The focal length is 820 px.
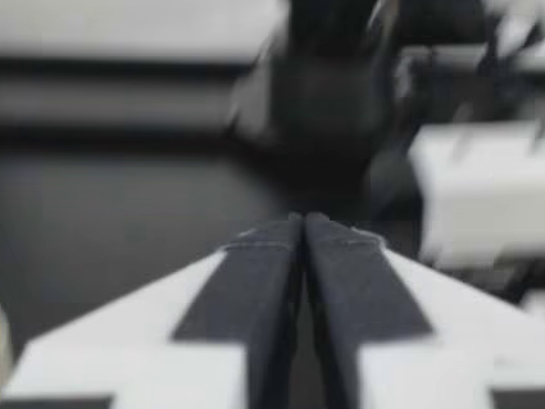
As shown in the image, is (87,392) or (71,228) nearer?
(87,392)

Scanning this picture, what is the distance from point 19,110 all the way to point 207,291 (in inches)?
27.17

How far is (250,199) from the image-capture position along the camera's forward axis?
64.4 centimetres

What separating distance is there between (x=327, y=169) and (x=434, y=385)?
61.8 cm

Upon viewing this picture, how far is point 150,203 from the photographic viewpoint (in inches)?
25.12

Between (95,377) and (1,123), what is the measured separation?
0.676 metres

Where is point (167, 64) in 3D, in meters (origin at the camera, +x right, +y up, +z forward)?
(-0.101, 0.135, 0.794)

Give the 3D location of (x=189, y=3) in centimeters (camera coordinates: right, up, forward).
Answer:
(-8.7, 21.0, 85.6)

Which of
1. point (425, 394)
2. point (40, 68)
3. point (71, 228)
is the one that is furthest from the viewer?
point (40, 68)

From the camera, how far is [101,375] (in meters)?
0.064

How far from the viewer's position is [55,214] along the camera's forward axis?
0.621 m

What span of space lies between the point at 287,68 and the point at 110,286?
0.225m

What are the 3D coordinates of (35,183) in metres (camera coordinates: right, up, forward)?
(-0.187, 0.016, 0.656)

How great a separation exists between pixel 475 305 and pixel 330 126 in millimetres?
599

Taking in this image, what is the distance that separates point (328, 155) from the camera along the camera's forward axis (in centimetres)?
68.2

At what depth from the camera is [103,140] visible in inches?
27.78

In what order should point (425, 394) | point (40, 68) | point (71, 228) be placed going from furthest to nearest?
point (40, 68) → point (71, 228) → point (425, 394)

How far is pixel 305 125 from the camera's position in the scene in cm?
67.3

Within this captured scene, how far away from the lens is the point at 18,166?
67.9 centimetres

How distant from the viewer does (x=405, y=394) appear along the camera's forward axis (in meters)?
0.060

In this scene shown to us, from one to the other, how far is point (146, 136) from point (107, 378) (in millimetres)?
651

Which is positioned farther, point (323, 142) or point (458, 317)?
point (323, 142)
